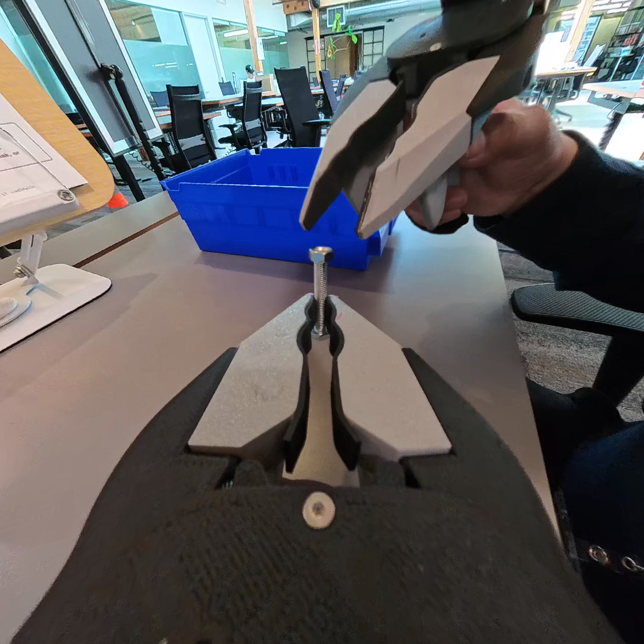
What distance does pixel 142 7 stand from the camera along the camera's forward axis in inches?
196.61

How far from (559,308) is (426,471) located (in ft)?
1.362

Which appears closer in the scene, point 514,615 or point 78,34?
point 514,615

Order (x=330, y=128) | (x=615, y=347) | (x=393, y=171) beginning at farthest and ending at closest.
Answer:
1. (x=615, y=347)
2. (x=330, y=128)
3. (x=393, y=171)

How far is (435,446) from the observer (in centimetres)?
6.4

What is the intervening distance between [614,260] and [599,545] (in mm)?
227

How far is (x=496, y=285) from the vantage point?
12.00 inches

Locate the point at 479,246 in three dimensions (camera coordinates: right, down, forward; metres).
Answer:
(0.217, -0.104, 0.373)

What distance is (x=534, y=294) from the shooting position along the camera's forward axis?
38.2 cm

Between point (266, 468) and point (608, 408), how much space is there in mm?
441

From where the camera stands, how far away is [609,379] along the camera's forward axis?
0.404m

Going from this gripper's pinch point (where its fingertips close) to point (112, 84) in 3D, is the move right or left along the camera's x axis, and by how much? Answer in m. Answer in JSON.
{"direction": "left", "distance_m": 0.541}

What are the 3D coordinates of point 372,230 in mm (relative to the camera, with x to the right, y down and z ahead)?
(22, -40, 118)

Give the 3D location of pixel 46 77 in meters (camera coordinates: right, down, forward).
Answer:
(-4.762, -4.218, 4.670)

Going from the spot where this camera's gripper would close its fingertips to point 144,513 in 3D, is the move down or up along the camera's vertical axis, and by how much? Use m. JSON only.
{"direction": "down", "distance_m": 0.052}

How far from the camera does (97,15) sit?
658 millimetres

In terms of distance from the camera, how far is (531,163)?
0.592 ft

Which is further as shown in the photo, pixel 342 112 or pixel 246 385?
pixel 342 112

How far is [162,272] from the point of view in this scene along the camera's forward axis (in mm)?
385

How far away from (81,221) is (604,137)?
5.305 m

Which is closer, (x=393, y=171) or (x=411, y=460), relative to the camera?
(x=411, y=460)

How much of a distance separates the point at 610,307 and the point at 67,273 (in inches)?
29.36

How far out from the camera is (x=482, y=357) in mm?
232

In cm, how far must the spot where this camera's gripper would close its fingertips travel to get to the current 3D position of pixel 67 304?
36.2

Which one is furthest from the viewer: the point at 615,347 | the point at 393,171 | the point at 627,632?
the point at 615,347

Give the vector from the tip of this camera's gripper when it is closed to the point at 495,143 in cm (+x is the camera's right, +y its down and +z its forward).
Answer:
(10.5, -9.3, 1.0)

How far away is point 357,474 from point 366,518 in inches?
5.21
